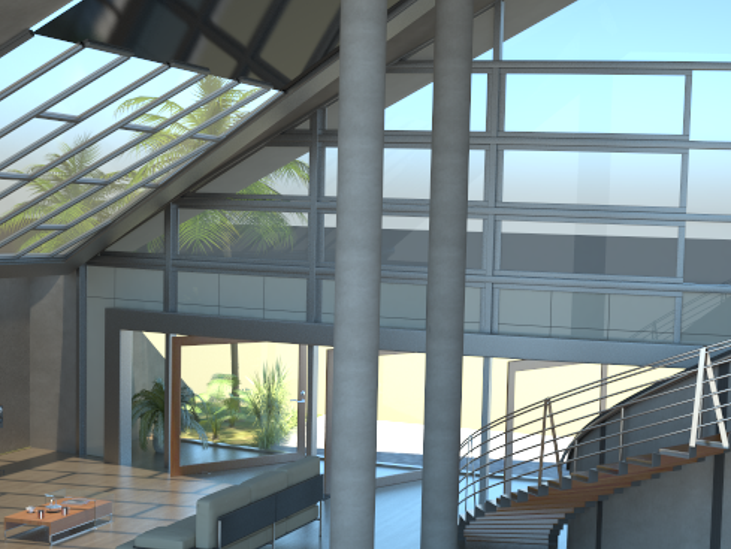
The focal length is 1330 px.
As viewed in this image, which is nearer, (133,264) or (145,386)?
(133,264)

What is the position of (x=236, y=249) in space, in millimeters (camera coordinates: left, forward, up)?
(1770, 18852, 345)

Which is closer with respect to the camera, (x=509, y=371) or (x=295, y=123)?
(x=509, y=371)

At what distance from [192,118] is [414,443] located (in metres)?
5.68

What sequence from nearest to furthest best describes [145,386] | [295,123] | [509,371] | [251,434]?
[509,371] < [295,123] < [251,434] < [145,386]

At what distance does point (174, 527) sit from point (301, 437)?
6.89 metres

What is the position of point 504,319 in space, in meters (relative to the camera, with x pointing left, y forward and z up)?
(-1.80, 17.11, -0.58)

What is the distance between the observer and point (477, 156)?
17.2 m

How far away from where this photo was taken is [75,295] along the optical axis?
807 inches

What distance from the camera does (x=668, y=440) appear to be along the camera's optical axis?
481 inches

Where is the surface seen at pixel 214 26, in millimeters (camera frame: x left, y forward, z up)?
(1488, 13691, 2475)

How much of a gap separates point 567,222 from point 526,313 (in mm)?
1289

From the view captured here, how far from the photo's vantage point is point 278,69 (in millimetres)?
15808

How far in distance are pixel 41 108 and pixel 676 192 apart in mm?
7539

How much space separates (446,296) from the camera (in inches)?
519

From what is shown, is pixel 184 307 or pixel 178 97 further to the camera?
pixel 184 307

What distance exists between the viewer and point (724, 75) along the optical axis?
16.1m

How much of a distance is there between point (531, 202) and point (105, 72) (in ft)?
19.2

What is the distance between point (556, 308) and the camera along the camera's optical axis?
16864 millimetres

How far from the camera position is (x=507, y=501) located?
1257 centimetres

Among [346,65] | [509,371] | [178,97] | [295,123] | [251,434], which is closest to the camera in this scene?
[346,65]

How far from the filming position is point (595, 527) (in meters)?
13.4

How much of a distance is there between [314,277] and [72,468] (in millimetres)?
4594
